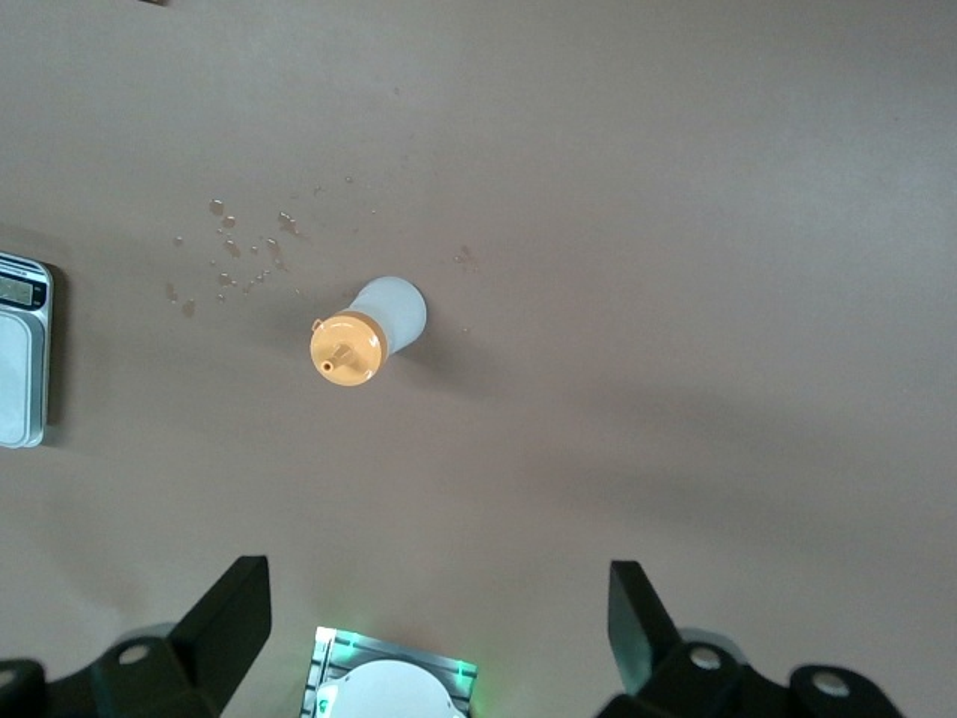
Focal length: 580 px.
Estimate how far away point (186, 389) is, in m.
0.609
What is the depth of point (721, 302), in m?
0.552
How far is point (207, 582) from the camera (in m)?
0.672
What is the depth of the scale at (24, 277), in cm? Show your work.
Actual span ≈ 19.4 cm
Edges: (26, 259), (26, 446)
Span in the image = 446 - 259 = 187 px
Distance = focal length · actual span / span in the image = 580 · 19.4 / 187 = 60.2 cm
